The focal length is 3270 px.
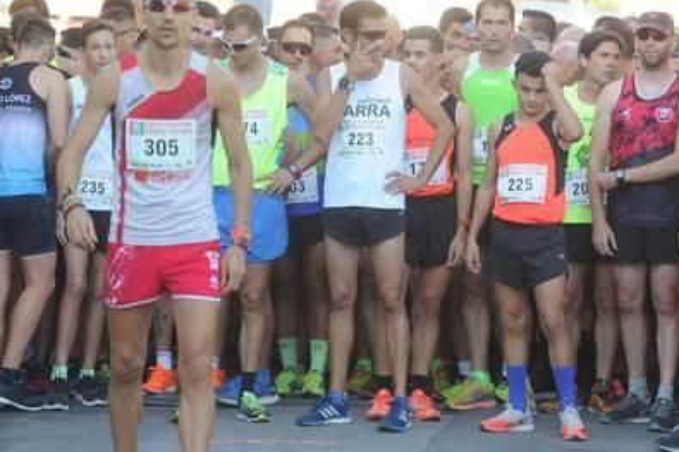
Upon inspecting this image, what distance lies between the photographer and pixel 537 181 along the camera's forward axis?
16.5 meters

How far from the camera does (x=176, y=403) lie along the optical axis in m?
17.8

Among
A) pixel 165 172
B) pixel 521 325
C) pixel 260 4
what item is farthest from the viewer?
pixel 260 4

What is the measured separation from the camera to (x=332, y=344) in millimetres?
16742

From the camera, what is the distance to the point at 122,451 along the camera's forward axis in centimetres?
1204

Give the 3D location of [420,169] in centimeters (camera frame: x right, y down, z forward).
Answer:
(44, -31, 1774)

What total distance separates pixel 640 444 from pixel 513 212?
1.38 m

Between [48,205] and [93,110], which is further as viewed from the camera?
[48,205]

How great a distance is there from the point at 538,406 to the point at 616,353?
61 cm

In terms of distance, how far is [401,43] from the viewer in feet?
64.4

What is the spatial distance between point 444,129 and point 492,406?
6.39ft

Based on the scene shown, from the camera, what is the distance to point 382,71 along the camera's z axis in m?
17.0

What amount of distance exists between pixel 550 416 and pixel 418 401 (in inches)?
31.2

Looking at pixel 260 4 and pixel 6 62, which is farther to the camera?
pixel 260 4

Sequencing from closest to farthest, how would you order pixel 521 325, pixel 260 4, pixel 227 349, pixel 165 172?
pixel 165 172
pixel 521 325
pixel 227 349
pixel 260 4

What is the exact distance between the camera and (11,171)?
17400 mm

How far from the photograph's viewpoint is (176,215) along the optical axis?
1214cm

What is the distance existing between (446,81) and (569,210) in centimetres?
120

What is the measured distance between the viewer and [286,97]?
17.9 meters

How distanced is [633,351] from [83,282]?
302cm

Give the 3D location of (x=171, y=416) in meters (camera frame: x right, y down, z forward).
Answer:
(-0.87, 0.98, 16.90)

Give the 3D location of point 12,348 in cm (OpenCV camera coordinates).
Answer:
(-173, 64, 1730)

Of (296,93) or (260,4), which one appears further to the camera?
(260,4)
